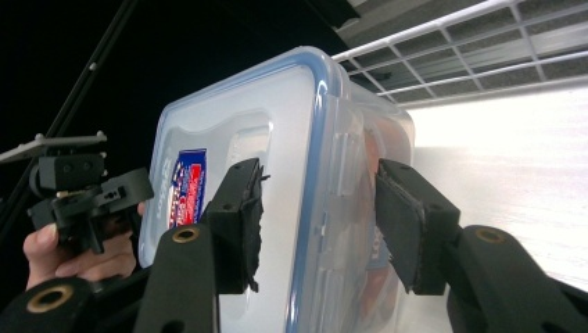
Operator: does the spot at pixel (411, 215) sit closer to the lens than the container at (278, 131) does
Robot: yes
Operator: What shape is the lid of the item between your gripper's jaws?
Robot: It is roughly rectangular with rounded corners.
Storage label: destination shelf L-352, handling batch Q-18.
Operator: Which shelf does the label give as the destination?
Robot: L-352
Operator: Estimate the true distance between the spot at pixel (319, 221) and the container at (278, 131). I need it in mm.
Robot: roughly 48 millimetres
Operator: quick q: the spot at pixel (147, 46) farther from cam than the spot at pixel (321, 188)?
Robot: yes
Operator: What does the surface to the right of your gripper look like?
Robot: It is a plain white surface with a white wire grid along its far edge.
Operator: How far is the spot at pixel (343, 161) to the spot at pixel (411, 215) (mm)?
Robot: roughly 27 millimetres
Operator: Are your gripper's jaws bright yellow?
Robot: No, they're black.
